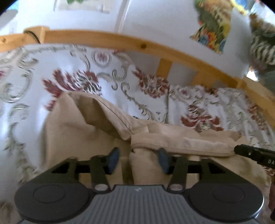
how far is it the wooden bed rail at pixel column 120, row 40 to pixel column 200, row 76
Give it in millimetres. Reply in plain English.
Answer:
My estimate is 387 millimeters.
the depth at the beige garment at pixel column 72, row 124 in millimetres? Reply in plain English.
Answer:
Close to 175 millimeters.
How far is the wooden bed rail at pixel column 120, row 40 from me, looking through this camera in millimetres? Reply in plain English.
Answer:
Roughly 390 millimeters from the viewpoint.
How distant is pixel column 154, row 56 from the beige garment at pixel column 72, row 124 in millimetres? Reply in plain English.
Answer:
Straight line: 405 millimeters.
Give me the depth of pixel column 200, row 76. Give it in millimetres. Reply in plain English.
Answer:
528 millimeters, roughly.
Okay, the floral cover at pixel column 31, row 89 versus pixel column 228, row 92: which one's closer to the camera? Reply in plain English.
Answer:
It's the floral cover at pixel column 31, row 89.
